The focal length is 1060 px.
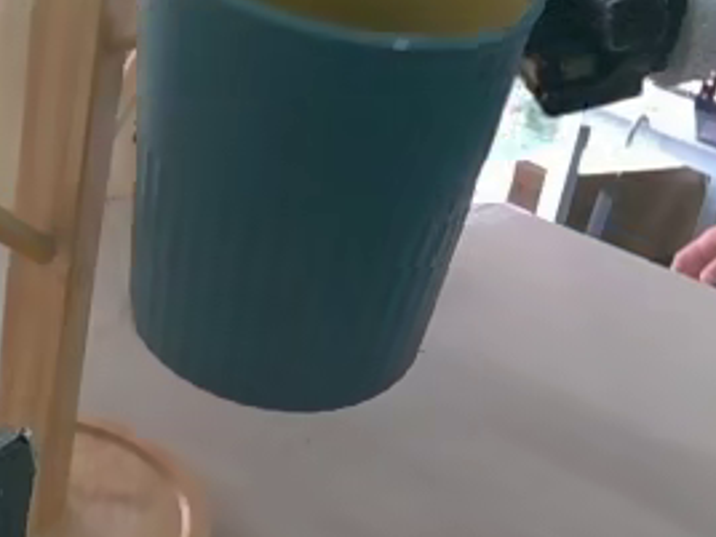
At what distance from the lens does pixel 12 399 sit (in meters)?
0.295

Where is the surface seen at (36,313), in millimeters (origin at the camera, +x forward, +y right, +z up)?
(277, -86, -12)

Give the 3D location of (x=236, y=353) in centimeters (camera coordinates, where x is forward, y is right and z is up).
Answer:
(25.1, -2.9, -2.1)

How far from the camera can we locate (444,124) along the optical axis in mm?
217

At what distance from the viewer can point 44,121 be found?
0.254m

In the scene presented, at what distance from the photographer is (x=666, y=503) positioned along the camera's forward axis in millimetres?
442

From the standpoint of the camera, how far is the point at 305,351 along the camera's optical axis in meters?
0.246

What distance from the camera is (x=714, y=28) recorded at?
29.6 cm

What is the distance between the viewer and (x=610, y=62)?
292mm

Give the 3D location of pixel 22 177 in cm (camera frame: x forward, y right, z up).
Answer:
(26.3, -8.3, 2.2)

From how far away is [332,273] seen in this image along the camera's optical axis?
231 mm

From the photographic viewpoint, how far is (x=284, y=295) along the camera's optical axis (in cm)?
23.5

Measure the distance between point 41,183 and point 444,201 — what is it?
10.1cm
